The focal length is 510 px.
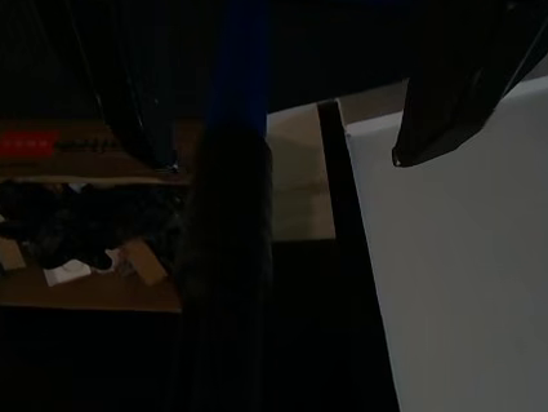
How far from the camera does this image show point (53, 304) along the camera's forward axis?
82.8 cm

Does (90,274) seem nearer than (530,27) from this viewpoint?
No

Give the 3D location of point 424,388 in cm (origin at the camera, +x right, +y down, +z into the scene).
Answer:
(12.8, 15.5, 43.7)

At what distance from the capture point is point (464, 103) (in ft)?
0.275

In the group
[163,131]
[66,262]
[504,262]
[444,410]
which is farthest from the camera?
[66,262]

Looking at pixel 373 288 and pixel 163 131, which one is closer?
pixel 163 131

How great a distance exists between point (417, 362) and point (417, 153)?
39.3cm

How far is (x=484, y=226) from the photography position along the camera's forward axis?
554 millimetres

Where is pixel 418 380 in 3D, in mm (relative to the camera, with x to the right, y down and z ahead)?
(124, 151, 444)

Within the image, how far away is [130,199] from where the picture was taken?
2.576 feet

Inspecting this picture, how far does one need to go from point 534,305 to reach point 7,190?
2.170 feet

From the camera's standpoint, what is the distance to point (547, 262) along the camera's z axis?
50.3 centimetres

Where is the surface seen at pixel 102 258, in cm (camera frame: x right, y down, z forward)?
(-26.8, 8.2, 77.2)

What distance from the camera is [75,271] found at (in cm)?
83.9

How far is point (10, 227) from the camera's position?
2.302ft

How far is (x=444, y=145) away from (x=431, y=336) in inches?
16.25

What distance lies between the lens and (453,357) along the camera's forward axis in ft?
1.487

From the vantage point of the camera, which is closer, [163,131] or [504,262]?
[163,131]

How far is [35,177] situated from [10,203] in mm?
51

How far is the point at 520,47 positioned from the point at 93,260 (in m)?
0.768

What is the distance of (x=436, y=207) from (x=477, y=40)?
53.7 centimetres

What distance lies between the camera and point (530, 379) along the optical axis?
0.426 meters

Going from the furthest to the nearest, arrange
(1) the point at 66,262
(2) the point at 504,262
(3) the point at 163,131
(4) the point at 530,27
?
1. (1) the point at 66,262
2. (2) the point at 504,262
3. (3) the point at 163,131
4. (4) the point at 530,27
